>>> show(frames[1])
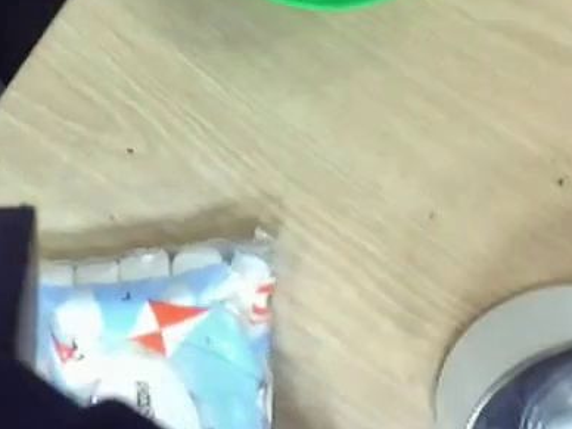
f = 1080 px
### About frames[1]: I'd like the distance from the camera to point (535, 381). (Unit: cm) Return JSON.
{"value_cm": 67.6}

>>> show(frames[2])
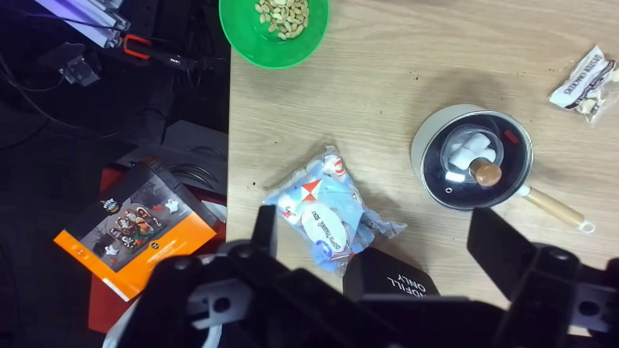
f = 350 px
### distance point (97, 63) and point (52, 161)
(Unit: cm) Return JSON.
{"value_cm": 120.6}

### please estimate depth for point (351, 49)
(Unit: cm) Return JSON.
{"value_cm": 57.9}

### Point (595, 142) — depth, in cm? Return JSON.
{"value_cm": 63.6}

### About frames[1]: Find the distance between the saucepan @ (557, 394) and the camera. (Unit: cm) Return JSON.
{"value_cm": 68.5}

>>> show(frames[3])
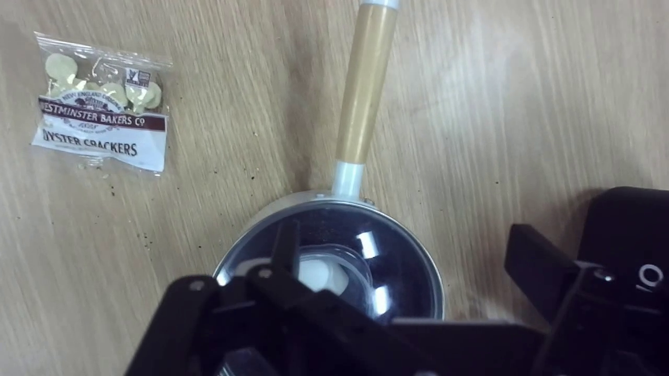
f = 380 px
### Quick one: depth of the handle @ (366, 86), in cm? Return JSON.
{"value_cm": 24.8}

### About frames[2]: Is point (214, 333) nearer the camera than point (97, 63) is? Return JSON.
{"value": false}

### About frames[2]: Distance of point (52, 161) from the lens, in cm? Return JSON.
{"value_cm": 150.2}

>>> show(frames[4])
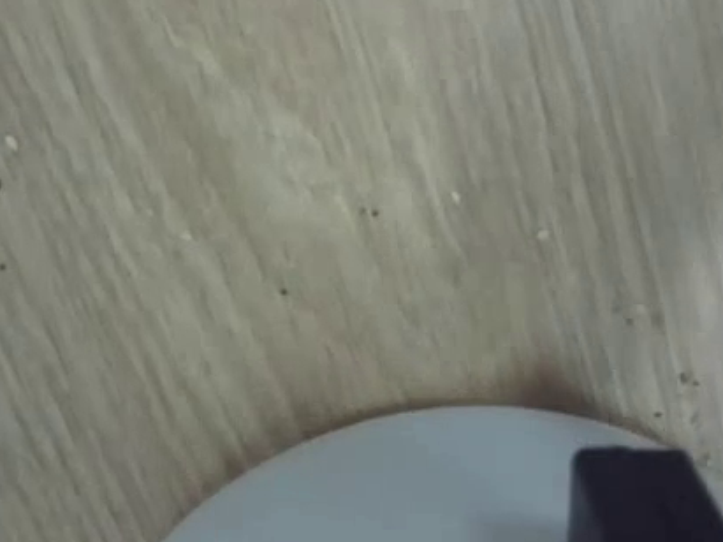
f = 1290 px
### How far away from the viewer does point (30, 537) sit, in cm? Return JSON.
{"value_cm": 25.6}

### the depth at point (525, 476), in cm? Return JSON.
{"value_cm": 23.0}

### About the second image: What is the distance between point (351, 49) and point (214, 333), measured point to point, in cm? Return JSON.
{"value_cm": 68.0}

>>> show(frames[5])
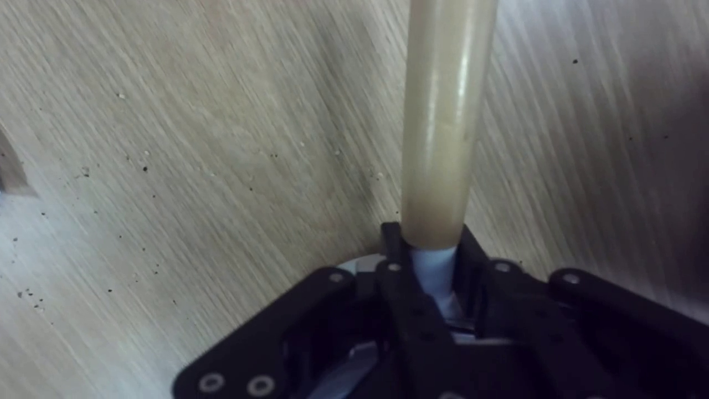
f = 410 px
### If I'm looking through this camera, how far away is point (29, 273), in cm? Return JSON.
{"value_cm": 22.7}

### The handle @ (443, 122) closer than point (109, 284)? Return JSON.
{"value": true}

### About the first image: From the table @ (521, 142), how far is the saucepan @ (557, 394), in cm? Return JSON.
{"value_cm": 15.2}

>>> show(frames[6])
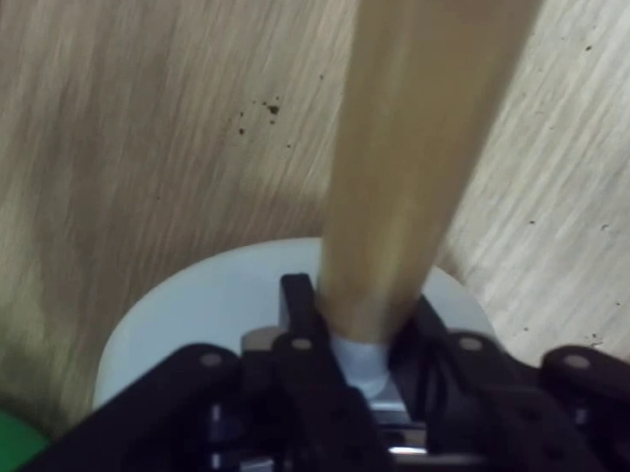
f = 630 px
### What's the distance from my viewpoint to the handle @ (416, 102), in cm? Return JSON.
{"value_cm": 10.0}

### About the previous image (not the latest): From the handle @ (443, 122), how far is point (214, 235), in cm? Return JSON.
{"value_cm": 15.0}

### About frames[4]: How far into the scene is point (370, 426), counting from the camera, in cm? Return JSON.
{"value_cm": 24.9}

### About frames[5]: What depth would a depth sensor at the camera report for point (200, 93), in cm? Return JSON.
{"value_cm": 20.1}

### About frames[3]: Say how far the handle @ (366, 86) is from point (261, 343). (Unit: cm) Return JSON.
{"value_cm": 18.0}

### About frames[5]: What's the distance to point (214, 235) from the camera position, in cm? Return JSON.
{"value_cm": 22.1}

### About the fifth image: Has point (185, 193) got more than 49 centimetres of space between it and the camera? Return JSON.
{"value": false}

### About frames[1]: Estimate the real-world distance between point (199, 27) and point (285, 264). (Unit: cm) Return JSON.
{"value_cm": 16.4}

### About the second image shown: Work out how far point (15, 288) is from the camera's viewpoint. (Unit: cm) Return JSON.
{"value_cm": 174.7}

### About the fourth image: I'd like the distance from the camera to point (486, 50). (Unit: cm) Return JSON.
{"value_cm": 23.5}

